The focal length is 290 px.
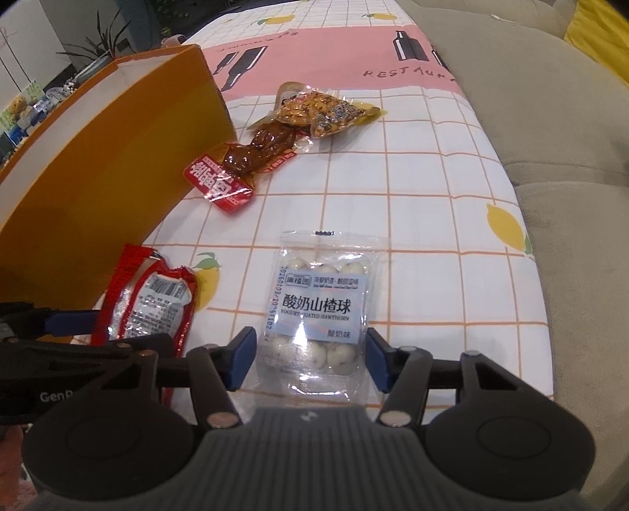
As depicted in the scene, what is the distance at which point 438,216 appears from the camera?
199 millimetres

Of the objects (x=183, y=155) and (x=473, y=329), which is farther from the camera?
(x=183, y=155)

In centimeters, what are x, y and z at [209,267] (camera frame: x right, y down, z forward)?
(-7.5, 0.1, 21.1)

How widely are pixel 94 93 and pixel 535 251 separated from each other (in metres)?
0.52

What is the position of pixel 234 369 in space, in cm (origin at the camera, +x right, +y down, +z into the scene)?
(-2.7, 3.7, 10.0)

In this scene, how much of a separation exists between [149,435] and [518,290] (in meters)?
0.21

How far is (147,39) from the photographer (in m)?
1.90

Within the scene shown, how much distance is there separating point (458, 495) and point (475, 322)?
149 mm

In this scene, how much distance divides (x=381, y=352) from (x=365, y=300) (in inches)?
1.86

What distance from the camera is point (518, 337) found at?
0.489 ft

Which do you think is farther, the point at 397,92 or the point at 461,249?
the point at 397,92

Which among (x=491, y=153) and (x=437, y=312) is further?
(x=491, y=153)

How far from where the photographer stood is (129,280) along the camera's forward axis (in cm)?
18.3

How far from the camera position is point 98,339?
170 millimetres

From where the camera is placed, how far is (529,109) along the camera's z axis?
0.858 ft

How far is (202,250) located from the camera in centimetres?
22.0

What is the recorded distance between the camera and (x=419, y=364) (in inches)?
3.31
